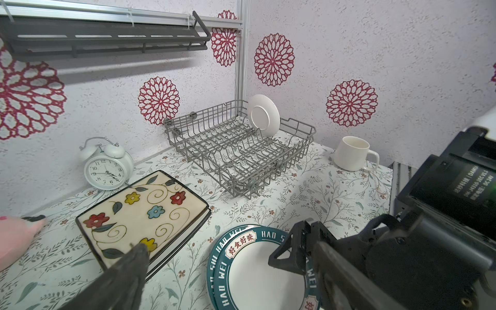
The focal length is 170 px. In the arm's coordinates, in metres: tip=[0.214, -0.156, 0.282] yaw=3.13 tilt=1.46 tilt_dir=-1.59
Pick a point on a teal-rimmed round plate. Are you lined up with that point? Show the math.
Teal-rimmed round plate: pixel (250, 285)
Going straight down, the gripper lands: below the picture
Gap right in the picture: about 0.037 m
Gap up in the picture: about 0.090 m
Picture right, in the arm's axes = (cos(yaw), sin(yaw)) = (cos(3.13), sin(3.13)) = (-1.000, 0.012)
Picture up, in the arm's axes = (-sin(yaw), cos(yaw)) = (-0.012, -1.000)
Move = gap right * picture right + gap up * picture up = 0.037 * (-1.000, 0.012) + 0.090 * (-0.012, -1.000) = (-0.038, -0.090) m
Goal = tip + move = (0.214, -0.156) + (-0.038, -0.090) = (0.176, -0.246) m
Length of the move = sqrt((-0.038)^2 + (-0.090)^2) = 0.098 m
Lined up (within 0.02 m)? 0.098 >= 0.02, so no
